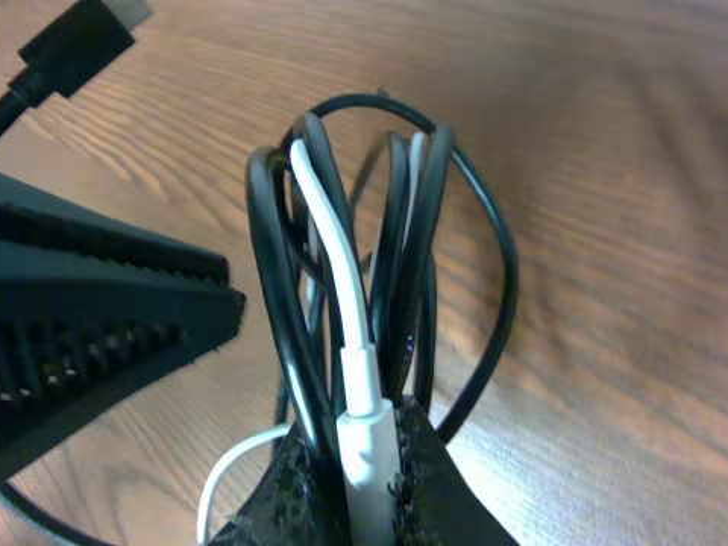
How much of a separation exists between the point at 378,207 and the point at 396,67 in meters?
0.097

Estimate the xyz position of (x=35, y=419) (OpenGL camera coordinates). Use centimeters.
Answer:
(-7.4, -3.3, -10.8)

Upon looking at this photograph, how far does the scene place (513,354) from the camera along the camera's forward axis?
257mm

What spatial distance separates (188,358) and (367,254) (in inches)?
7.49

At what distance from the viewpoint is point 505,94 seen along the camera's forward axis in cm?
28.7

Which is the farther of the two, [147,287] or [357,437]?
[147,287]

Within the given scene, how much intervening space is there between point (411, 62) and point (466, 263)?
0.465 feet

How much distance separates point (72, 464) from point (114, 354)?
0.370m

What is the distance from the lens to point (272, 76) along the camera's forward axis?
380 millimetres

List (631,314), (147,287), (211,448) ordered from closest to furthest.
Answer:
(147,287)
(631,314)
(211,448)

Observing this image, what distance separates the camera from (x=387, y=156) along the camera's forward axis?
12.46 inches

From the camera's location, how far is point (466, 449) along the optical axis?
0.851 ft

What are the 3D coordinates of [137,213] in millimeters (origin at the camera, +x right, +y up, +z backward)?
(-200, 53, -427)

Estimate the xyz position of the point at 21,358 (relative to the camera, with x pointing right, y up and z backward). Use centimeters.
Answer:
(-7.4, -1.9, -10.3)

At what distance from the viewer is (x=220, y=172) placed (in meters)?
0.386

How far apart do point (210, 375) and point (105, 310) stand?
0.260 meters

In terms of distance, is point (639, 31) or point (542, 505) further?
point (639, 31)

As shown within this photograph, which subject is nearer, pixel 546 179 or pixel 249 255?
pixel 546 179

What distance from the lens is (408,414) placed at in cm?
8.5

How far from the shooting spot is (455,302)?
27.7 centimetres

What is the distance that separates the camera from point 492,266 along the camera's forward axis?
0.891 feet

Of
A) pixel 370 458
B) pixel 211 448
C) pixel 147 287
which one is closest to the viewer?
pixel 370 458

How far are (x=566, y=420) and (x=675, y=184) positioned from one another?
0.409 feet
